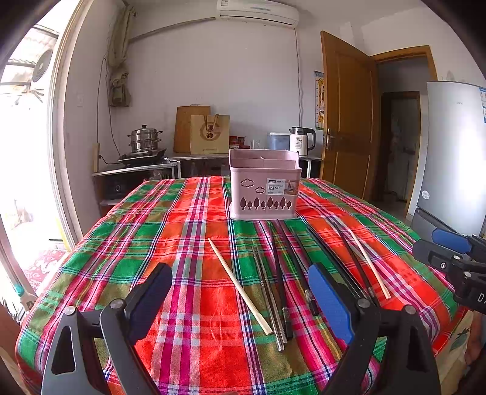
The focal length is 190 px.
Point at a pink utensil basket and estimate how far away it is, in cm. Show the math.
Pixel: (263, 185)
Edges: (231, 184), (299, 184)
Span in pixels = 299 - 231 = 68 px
Physical span ≈ 14.1 cm
Distance = focal length × physical span / span in pixels = 190 × 14.1 / 68 = 39.4 cm
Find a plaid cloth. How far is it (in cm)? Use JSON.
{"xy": [182, 242], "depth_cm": 30.3}
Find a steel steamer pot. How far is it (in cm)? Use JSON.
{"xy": [144, 141], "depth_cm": 125.4}
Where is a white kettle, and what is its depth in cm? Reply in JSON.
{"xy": [301, 141], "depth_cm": 130.7}
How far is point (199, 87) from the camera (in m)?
1.429
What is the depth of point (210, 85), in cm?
143.5
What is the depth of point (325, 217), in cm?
39.9
